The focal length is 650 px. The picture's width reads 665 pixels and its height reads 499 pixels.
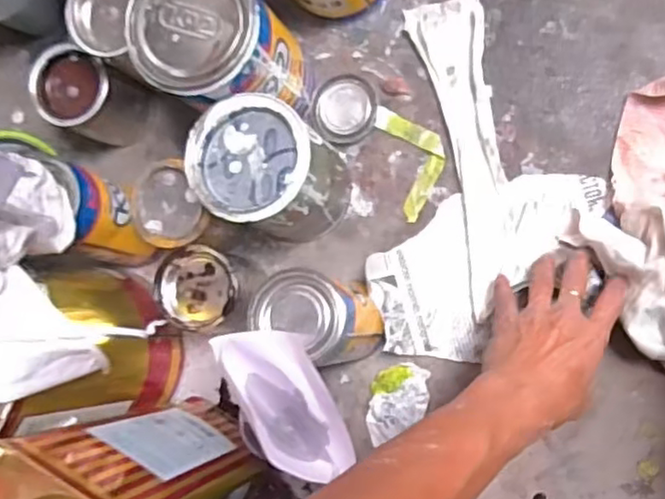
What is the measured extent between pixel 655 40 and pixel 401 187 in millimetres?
263

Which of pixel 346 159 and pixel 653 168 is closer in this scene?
pixel 653 168

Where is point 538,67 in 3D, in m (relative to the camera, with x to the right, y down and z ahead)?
(0.191, -0.166, 0.581)

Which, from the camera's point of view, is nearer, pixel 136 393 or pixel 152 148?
pixel 136 393

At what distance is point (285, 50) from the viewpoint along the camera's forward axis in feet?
1.87

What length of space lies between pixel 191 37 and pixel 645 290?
39.8 cm

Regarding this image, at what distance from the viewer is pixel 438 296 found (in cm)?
58.0

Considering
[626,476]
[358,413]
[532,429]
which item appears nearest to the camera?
[532,429]

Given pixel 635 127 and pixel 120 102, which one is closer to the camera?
pixel 635 127

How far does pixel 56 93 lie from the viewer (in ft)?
2.15

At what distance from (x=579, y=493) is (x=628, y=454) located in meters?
0.06

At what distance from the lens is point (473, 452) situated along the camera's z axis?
0.36 metres

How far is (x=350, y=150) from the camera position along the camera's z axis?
0.62 metres

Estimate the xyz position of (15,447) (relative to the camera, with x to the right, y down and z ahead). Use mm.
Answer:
(-170, 112, 394)

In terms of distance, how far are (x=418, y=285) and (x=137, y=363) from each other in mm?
250

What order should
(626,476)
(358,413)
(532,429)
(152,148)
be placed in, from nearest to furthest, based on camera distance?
(532,429) < (626,476) < (358,413) < (152,148)

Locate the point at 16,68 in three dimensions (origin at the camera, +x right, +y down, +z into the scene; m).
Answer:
(-0.311, -0.181, 0.757)

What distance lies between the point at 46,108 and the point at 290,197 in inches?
10.68

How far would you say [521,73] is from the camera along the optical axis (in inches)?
23.05

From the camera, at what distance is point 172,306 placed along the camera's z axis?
1.962 feet

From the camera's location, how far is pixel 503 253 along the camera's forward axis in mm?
560

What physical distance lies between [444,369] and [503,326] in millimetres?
123

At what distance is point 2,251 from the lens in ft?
1.51
